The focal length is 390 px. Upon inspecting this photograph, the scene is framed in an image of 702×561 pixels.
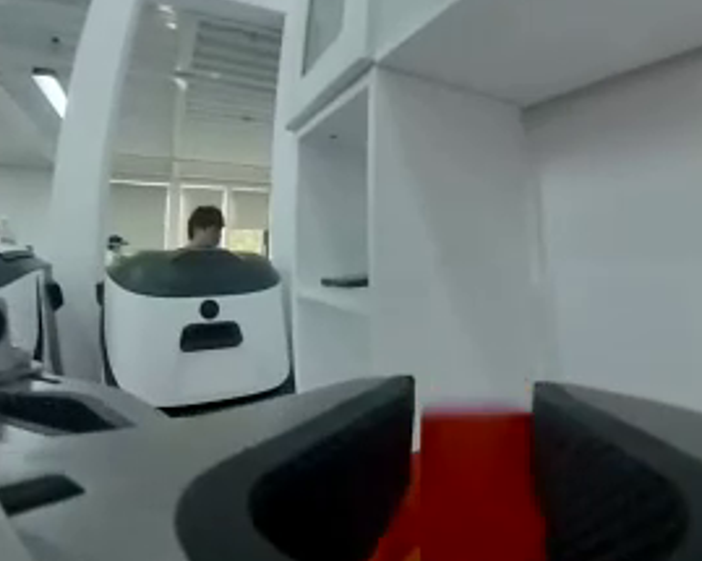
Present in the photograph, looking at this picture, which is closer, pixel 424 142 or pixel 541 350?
pixel 424 142

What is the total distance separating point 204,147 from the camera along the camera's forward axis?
11.602 ft

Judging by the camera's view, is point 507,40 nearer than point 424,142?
Yes

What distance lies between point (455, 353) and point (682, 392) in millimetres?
239

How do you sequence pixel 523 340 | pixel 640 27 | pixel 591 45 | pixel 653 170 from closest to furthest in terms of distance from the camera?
pixel 640 27
pixel 591 45
pixel 653 170
pixel 523 340

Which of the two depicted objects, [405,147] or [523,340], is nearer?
[405,147]

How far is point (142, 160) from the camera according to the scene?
3.48 metres

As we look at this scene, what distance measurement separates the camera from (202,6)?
1.89m

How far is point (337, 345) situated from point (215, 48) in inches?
106.91

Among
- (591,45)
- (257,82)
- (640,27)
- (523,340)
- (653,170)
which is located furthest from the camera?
(257,82)

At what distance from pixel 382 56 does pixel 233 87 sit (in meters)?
3.29

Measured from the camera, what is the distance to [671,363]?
31.6 centimetres

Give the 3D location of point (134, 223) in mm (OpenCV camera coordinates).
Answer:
(-1965, -433, 3593)

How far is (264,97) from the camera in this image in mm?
3229

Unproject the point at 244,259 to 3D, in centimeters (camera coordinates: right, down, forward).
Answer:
(-31.7, -5.6, 122.7)

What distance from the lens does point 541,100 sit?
41.1 cm

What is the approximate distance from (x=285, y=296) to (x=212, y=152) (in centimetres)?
268.5

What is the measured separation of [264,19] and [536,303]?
226.3cm

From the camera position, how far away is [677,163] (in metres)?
0.28

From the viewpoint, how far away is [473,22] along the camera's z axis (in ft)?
0.87

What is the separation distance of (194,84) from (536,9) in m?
3.53

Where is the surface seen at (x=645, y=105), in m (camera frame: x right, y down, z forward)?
(0.294, -0.170, 0.296)

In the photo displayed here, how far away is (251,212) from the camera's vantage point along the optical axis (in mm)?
3929
